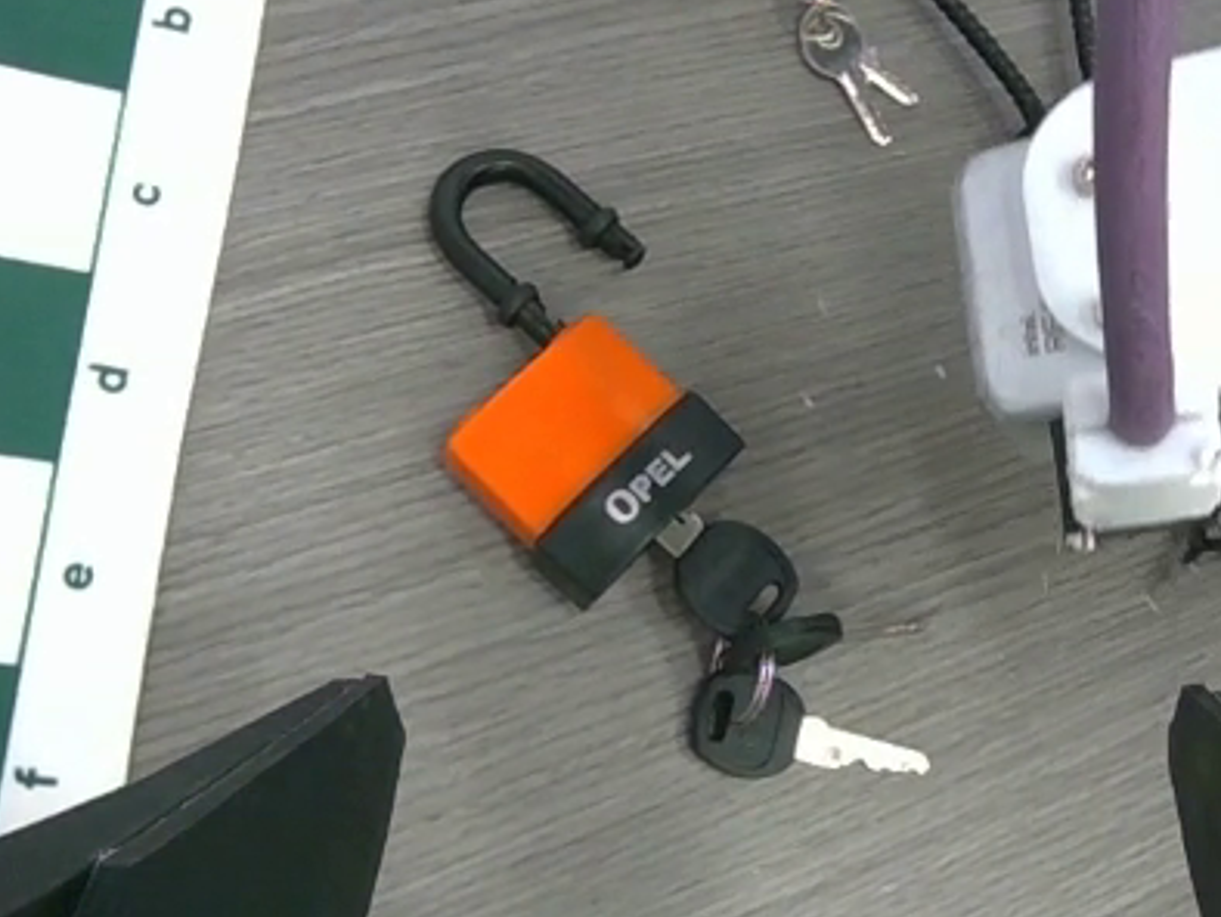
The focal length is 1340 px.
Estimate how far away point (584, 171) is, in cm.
29.0
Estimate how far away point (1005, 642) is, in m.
0.309
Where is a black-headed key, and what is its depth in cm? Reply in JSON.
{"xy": [736, 574], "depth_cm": 27.0}
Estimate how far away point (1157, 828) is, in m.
0.315
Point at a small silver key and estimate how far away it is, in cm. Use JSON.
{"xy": [828, 748], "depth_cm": 28.7}
